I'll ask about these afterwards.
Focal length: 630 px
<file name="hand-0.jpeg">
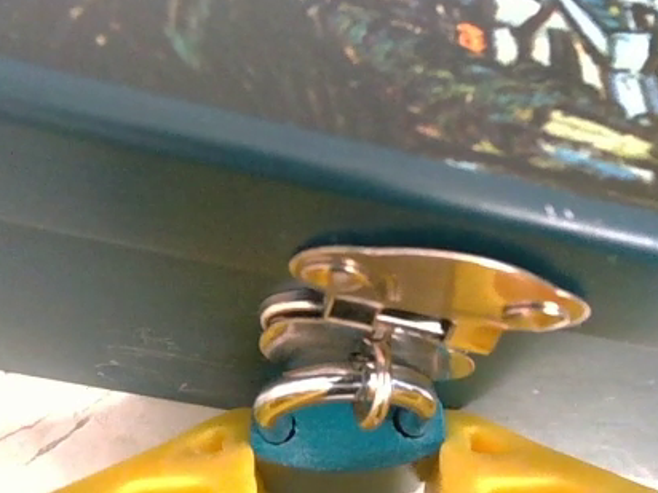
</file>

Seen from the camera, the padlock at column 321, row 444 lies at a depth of 7.8 centimetres.
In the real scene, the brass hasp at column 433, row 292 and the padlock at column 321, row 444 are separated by 3.0 centimetres, point to point.
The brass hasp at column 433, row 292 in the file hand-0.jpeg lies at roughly 5.8 centimetres from the camera.
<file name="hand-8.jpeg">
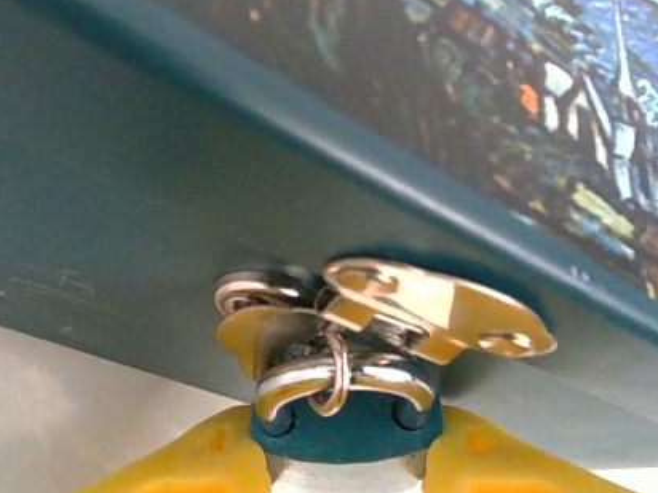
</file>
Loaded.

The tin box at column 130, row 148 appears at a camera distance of 4.7 centimetres.
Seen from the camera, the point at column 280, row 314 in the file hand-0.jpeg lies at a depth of 6.8 centimetres.
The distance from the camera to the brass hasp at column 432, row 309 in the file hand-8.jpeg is 5.9 centimetres.
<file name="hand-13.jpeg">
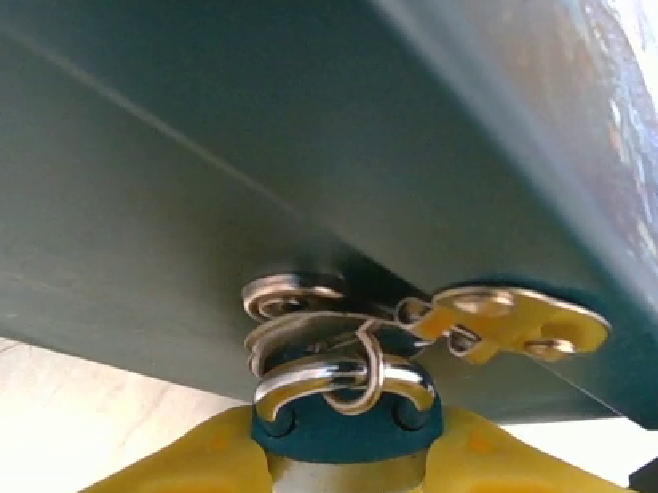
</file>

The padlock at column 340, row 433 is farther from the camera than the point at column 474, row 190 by 2.9 centimetres.
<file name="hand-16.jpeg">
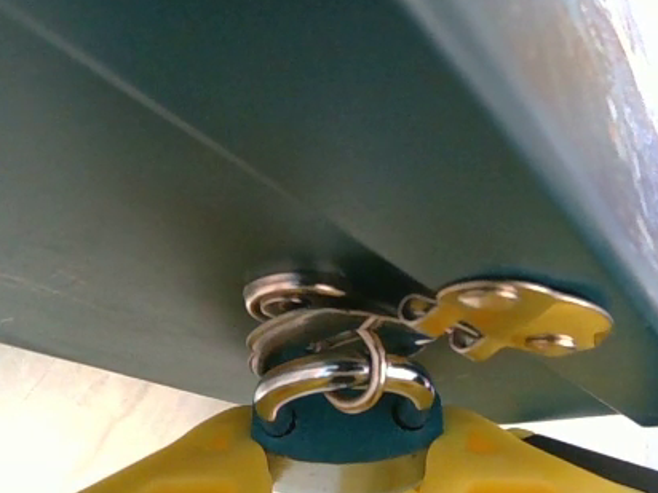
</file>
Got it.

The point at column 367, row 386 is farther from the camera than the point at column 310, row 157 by 2.4 centimetres.
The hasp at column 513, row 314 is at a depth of 7.1 centimetres.
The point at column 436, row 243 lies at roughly 6.3 centimetres from the camera.
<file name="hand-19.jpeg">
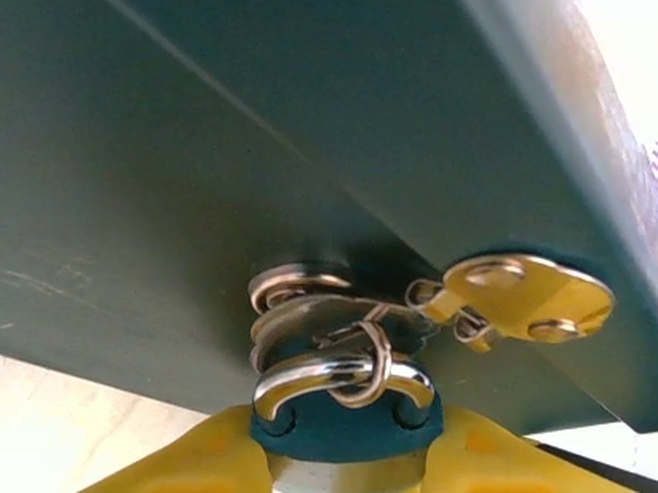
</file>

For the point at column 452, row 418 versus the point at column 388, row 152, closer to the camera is the point at column 388, row 152.
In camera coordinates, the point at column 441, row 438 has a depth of 8.2 centimetres.
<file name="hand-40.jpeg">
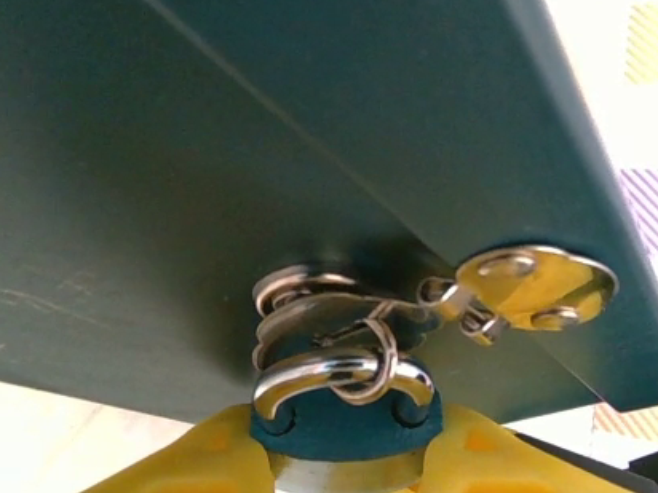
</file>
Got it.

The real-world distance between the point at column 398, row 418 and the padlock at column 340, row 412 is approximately 0.8 centimetres.
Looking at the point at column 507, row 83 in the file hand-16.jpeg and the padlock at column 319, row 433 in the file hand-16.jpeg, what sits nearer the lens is the point at column 507, row 83 in the file hand-16.jpeg.
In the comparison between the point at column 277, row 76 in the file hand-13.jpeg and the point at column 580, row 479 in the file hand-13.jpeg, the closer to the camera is the point at column 277, row 76 in the file hand-13.jpeg.
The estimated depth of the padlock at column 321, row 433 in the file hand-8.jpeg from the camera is 8.2 centimetres.
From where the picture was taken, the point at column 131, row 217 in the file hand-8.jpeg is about 6.8 centimetres away.
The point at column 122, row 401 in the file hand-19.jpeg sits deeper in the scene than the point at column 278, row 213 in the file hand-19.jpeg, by 7.6 centimetres.
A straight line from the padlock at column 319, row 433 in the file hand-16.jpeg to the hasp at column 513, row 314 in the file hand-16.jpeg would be 3.0 centimetres long.
